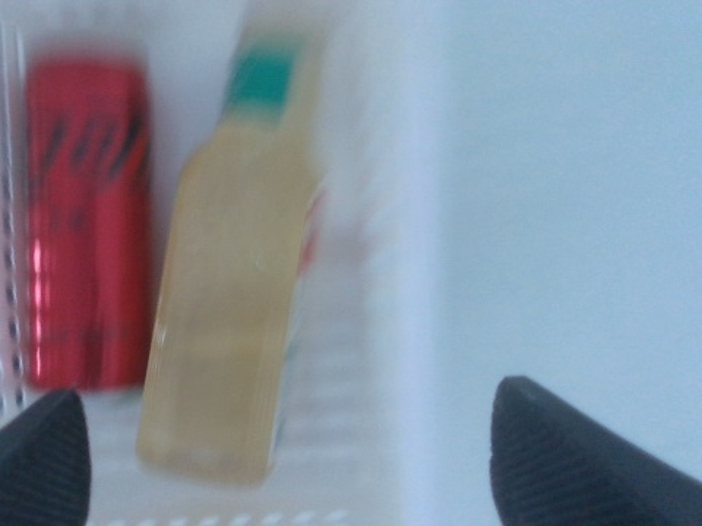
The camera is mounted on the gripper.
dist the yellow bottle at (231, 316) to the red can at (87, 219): 7 cm.
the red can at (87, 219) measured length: 13 cm.
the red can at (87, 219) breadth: 5 cm.
